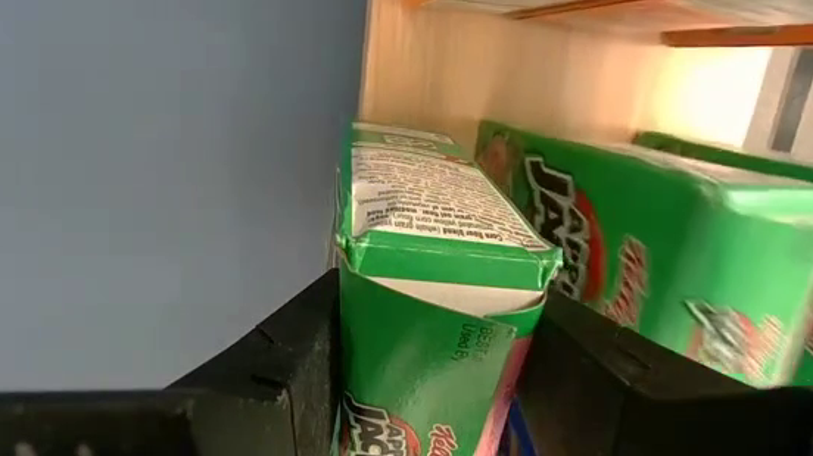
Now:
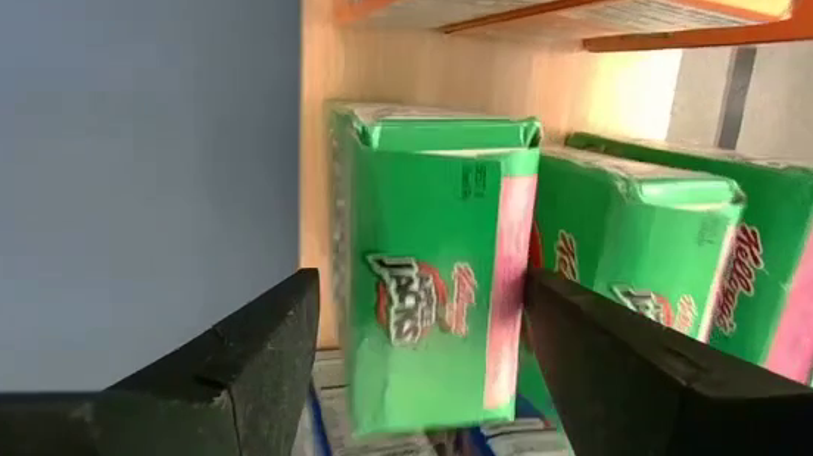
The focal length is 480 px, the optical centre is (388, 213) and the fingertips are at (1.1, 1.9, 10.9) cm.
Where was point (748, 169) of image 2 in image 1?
out of view
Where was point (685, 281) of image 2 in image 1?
[771, 299]
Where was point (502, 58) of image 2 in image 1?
[575, 48]
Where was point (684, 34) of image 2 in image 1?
[794, 29]
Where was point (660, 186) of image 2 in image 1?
[751, 191]
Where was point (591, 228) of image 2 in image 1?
[665, 235]
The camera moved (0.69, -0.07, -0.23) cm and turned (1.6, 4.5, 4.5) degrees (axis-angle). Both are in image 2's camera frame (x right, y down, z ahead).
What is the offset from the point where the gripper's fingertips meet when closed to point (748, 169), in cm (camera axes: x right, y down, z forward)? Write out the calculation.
Same point in image 1: out of view, so can't triangulate
Depth by eye ≈ 15.0 cm
Right of the camera ≈ 11.4 cm
Down from the camera ≈ -1.4 cm
From the fingertips = (right, down, depth) - fingertips = (11.4, -1.4, 15.0) - (1.1, 1.9, 10.9) = (10.3, -3.3, 4.1) cm
Would the fingertips close on that exact spot? no
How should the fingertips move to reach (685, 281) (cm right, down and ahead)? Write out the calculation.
Same point in image 1: (771, 299)
Lens distortion: small
Corrected for the turn = (771, 299) rotated by (-1.6, -4.5, -4.5) degrees = (720, 280)
Shift in x = 720 - 685 = 35 px
Pixels from centre = 720 - 388 = 332 px
Depth = (focal length · move right - pixels from centre · move ahead) / shift = (480 · 0.69 - 332 · (-0.23)) / 35 = (331.2 - (-76.36)) / 35 = 407.56 / 35 = 11.6 cm
Right of the camera = (x - centre x) · depth / focal length = (685 - 388) · 11.6 / 480 = 7.2 cm
Down from the camera = (y - centre y) · depth / focal length = (281 - 213) · 11.6 / 480 = 1.6 cm
From the fingertips = (right, down, depth) - fingertips = (7.2, 1.6, 11.6) - (1.1, 1.9, 10.9) = (6.1, -0.3, 0.7) cm
Would the fingertips close on that exact spot? no
